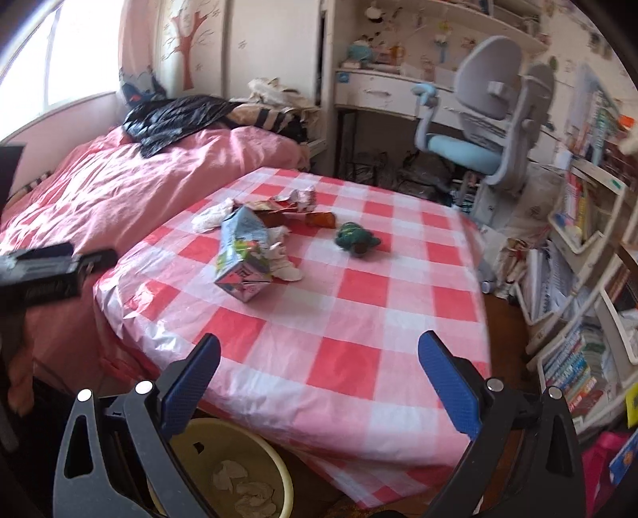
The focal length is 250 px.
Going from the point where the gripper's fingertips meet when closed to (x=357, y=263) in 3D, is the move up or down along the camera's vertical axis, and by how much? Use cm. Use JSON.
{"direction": "up", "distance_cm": 4.2}

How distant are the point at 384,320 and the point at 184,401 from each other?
20.4 cm

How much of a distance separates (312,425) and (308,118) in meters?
1.157

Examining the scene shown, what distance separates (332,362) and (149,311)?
0.198 metres

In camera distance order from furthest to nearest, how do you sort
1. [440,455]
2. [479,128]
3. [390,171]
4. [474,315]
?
[390,171] → [479,128] → [474,315] → [440,455]

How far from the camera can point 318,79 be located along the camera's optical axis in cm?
94.1

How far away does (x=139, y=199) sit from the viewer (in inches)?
13.76

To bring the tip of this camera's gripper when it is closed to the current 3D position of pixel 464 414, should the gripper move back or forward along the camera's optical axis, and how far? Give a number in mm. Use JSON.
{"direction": "back", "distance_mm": 69}

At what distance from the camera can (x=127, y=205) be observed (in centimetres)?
32.9

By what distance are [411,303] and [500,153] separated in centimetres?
67.0

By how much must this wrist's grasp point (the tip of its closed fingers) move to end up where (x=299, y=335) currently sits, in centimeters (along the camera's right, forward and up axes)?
(-1.9, 9.0, -2.6)

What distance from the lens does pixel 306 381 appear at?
0.181 meters

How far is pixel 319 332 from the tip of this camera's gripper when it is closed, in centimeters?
9.8

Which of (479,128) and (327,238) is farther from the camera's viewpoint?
(479,128)

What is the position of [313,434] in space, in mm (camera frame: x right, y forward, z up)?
(-4, 150, -122)

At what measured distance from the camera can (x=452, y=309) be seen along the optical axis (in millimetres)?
249

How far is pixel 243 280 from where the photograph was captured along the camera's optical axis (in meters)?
0.228

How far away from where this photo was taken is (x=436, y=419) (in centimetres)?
15.1

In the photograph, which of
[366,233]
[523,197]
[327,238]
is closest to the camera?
[366,233]

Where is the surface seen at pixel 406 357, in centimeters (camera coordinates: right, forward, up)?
(8.0, 20.2, -8.1)

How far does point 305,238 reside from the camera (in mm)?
346

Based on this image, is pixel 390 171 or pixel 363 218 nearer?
pixel 363 218

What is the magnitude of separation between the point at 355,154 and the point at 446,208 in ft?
4.204

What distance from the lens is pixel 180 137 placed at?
58.2cm

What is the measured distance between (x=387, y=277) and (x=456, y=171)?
155.8 cm

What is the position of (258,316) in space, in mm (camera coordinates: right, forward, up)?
(-59, 233, -48)
